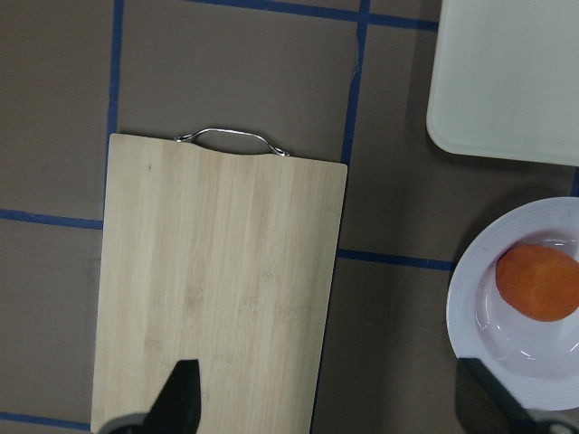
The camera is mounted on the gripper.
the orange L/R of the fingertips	right
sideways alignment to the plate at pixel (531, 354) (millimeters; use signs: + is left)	-245
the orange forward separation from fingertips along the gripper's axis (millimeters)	219
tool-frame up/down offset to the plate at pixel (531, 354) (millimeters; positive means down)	120
